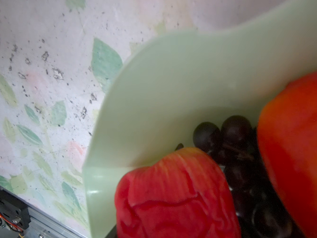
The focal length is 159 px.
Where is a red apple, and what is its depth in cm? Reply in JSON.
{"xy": [174, 206], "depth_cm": 6.5}
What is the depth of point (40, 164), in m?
0.211
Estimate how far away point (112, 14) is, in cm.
10.8
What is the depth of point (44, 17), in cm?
12.3
